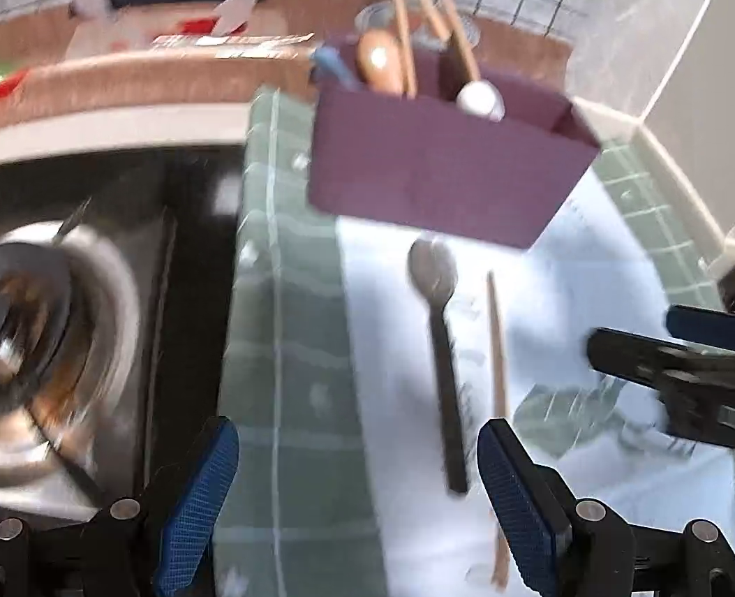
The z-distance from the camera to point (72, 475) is 16.1 cm.
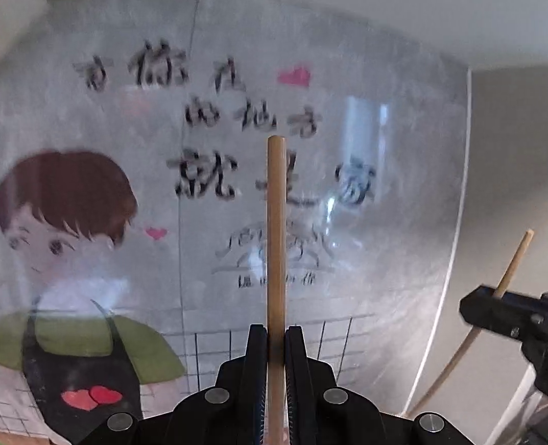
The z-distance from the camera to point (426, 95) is 36.4 cm.
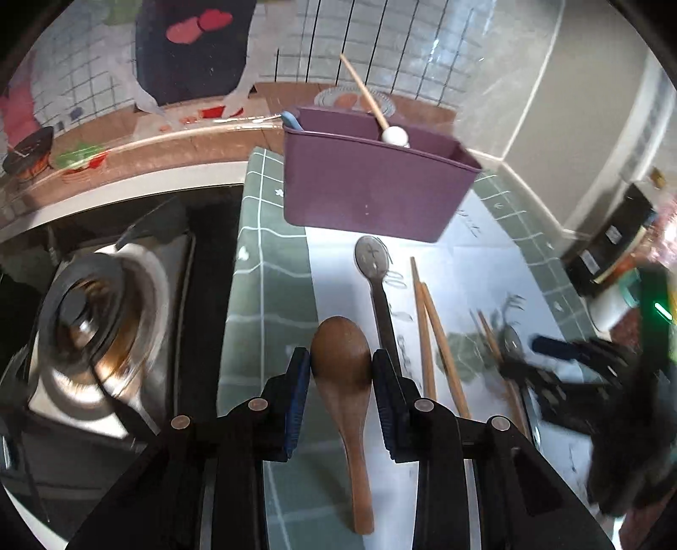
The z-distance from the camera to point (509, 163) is 38.6 cm.
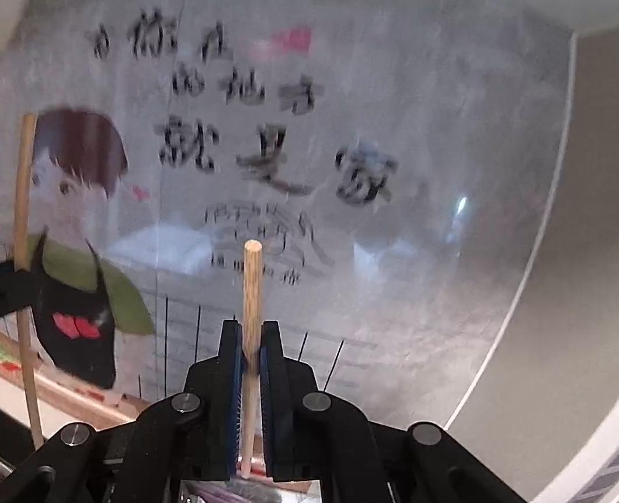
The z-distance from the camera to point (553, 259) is 30.0 cm.
